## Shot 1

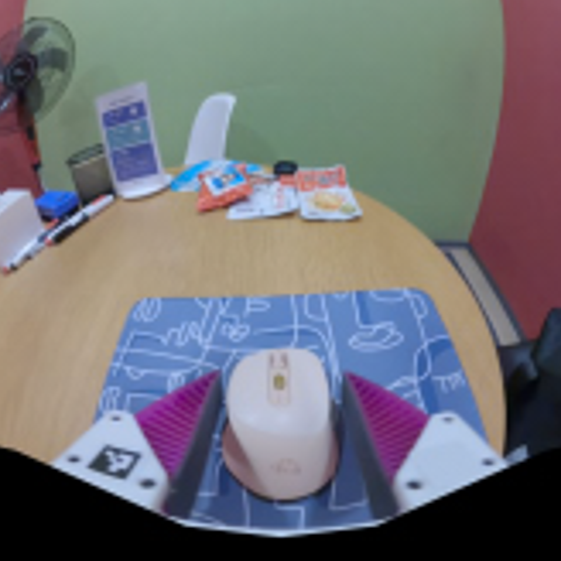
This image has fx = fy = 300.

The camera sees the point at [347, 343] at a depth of 24 centimetres.
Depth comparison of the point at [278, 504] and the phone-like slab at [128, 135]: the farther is the phone-like slab at [128, 135].
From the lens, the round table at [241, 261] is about 33 centimetres away.
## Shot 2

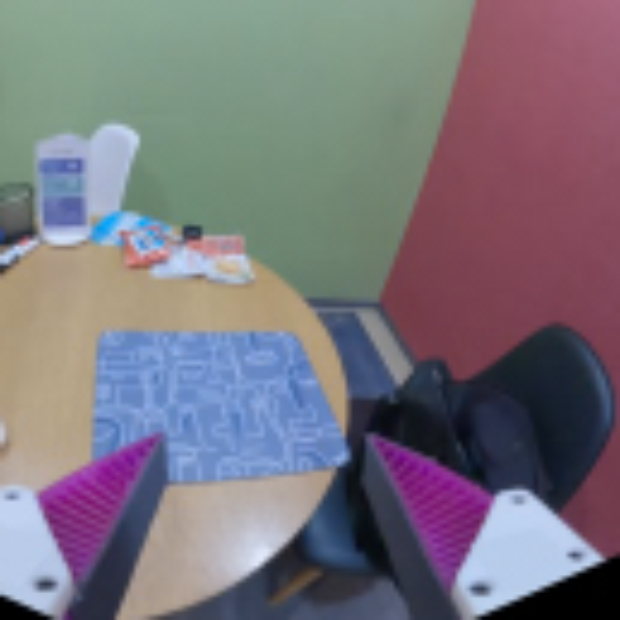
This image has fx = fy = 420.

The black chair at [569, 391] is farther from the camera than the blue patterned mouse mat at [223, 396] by 20 centimetres.
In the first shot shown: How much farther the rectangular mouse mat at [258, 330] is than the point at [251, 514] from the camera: 12 centimetres.
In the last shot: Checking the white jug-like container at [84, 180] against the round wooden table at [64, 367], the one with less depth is the round wooden table.
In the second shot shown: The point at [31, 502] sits 9 centimetres from the camera.
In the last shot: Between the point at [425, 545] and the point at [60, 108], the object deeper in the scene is the point at [60, 108].
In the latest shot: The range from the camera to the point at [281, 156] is 155 centimetres.
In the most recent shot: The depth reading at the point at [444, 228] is 170 centimetres.
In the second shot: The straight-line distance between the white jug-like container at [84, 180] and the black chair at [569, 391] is 102 centimetres.
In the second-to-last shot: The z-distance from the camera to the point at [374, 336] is 25 centimetres.
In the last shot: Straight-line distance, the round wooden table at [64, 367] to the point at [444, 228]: 157 centimetres.
